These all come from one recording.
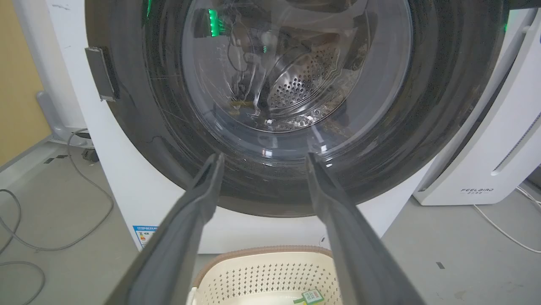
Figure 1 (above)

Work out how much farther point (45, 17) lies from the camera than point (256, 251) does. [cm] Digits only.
22.1

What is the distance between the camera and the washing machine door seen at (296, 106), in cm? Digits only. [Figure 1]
34.6

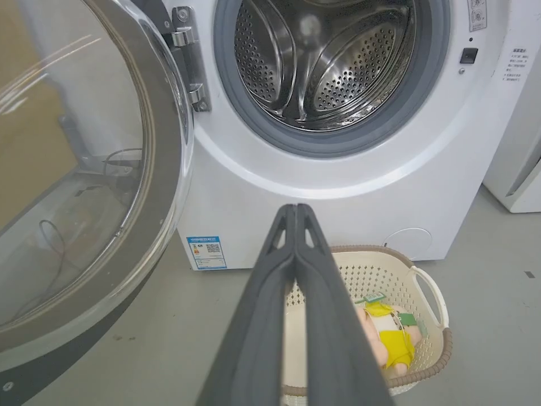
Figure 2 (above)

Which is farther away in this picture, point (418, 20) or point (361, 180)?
point (361, 180)

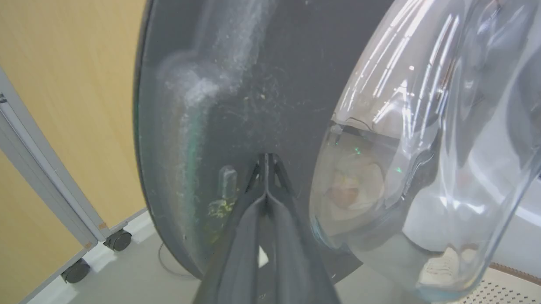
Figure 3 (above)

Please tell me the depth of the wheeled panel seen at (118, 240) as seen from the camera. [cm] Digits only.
67.9

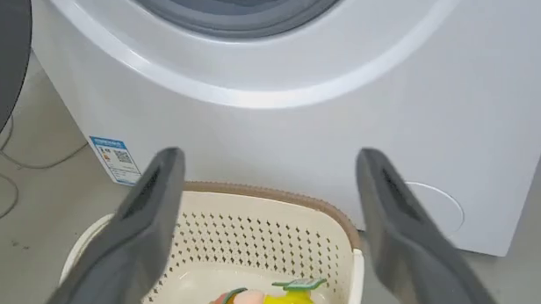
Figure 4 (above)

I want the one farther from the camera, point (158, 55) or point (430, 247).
point (158, 55)

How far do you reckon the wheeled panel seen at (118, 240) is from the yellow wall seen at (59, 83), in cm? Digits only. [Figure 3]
49.6

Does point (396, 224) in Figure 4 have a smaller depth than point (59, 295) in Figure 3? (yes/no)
Yes.

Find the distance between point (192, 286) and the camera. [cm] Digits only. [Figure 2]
67.2

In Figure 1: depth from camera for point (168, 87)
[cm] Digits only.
27.1

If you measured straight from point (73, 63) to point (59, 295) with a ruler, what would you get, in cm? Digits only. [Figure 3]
63.9

